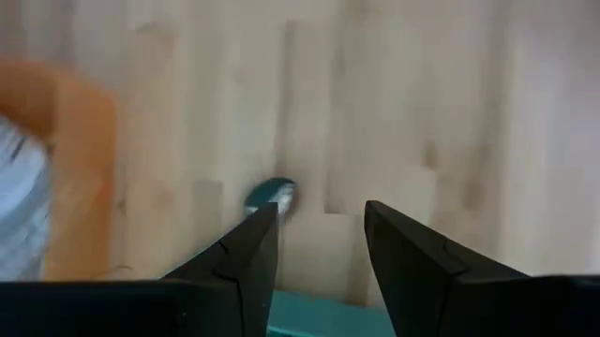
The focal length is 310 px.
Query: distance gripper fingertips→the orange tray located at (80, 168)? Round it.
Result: The fingertips are 21 cm from the orange tray located at (80, 168).
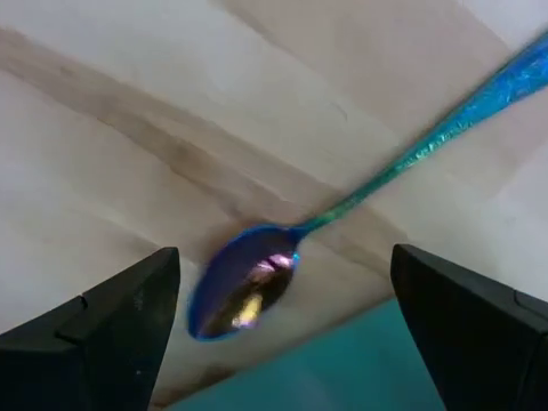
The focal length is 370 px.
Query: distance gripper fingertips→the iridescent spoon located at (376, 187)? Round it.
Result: The fingertips are 6 cm from the iridescent spoon located at (376, 187).
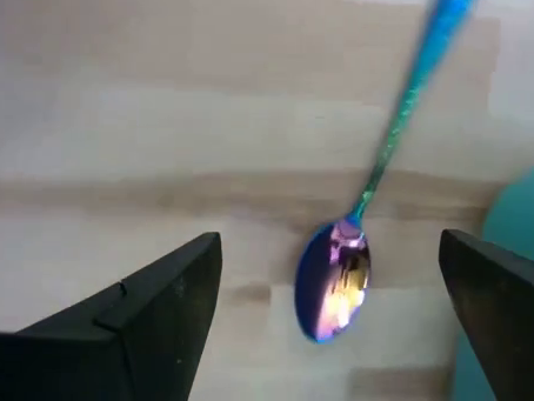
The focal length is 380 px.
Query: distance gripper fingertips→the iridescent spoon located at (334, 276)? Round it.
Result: The fingertips are 7 cm from the iridescent spoon located at (334, 276).
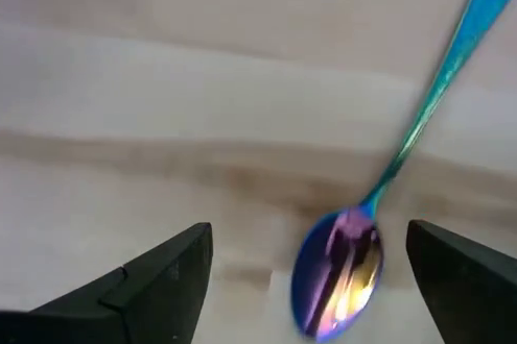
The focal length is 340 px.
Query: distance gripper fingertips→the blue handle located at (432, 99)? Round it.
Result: The fingertips are 8 cm from the blue handle located at (432, 99).
